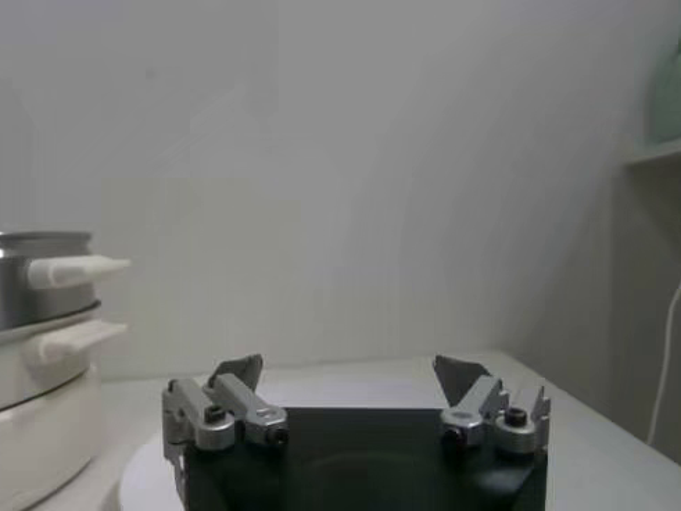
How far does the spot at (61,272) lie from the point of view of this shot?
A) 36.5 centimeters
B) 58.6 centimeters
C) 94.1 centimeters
A) 36.5 centimeters
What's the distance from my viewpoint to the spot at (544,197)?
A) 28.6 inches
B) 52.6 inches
A) 28.6 inches
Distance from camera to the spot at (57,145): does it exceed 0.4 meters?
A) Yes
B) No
A) Yes
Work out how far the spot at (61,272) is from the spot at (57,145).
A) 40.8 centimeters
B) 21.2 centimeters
A) 40.8 centimeters
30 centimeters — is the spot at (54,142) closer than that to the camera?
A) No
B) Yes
A) No
